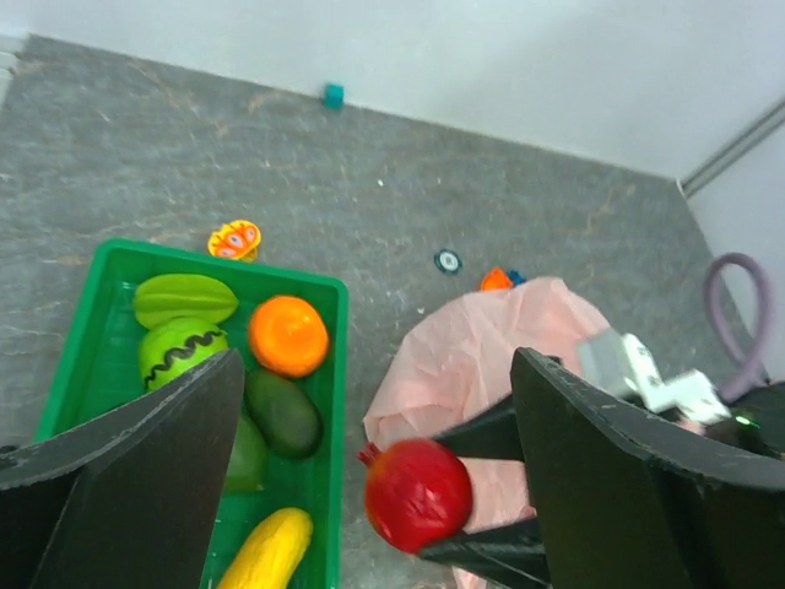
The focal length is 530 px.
The dark green fruit at pixel column 279, row 405 right of jaws?
no

In the direction the gripper is pointing, would moving 35 centimeters take the fingertips beyond the dark green fruit at pixel column 279, row 405?
yes

Gripper to the right of the orange ball?
yes

